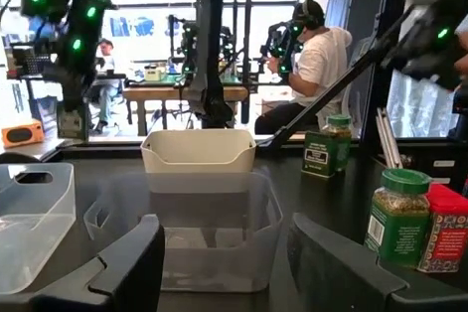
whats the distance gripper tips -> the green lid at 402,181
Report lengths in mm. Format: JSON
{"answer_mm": 324}
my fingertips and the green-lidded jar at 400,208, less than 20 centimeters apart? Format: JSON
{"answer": false}
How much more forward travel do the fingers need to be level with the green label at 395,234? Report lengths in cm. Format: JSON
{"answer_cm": 22.2}
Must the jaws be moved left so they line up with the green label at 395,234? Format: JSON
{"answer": false}
